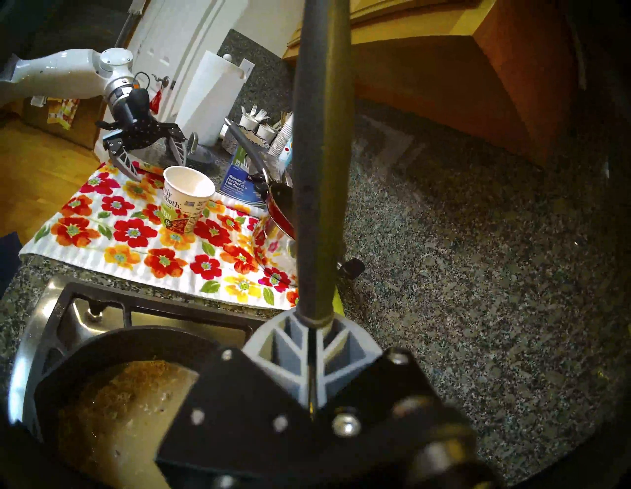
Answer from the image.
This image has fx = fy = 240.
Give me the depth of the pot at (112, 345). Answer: Around 14.3 cm.
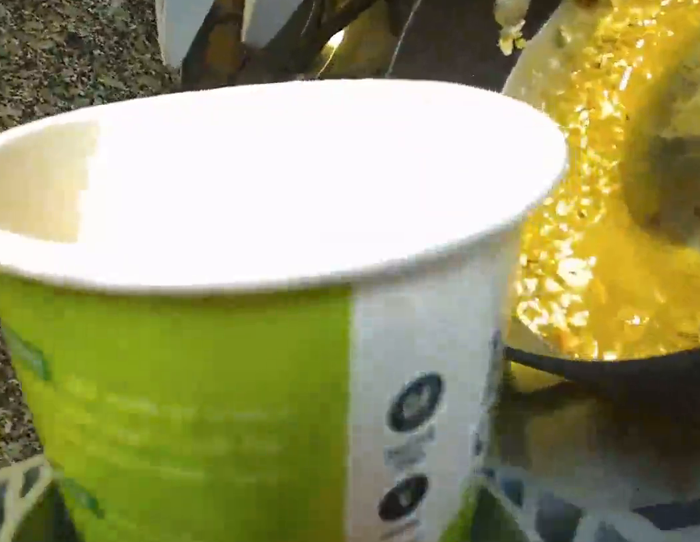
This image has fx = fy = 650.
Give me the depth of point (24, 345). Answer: Around 7.0 cm.
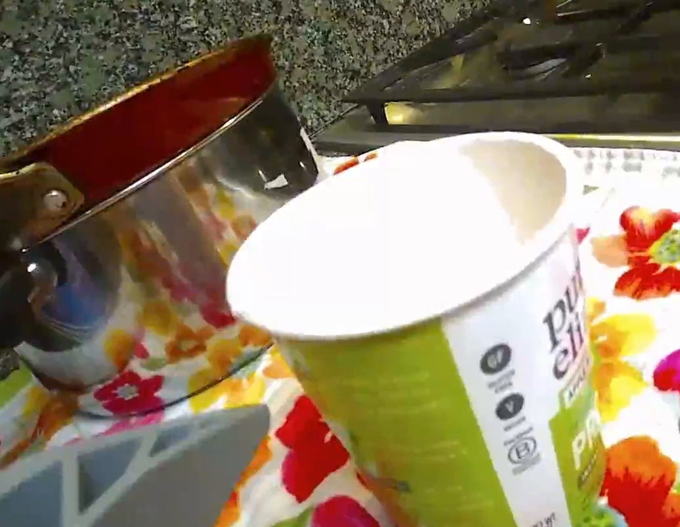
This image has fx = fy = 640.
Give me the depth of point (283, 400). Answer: Around 27.7 cm.
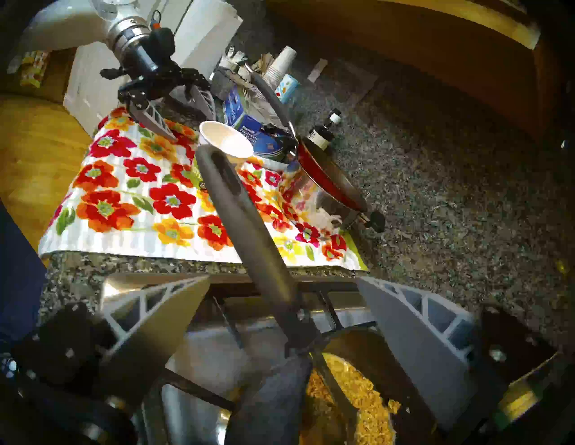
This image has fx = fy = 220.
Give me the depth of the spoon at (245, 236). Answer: Around 10.8 cm.
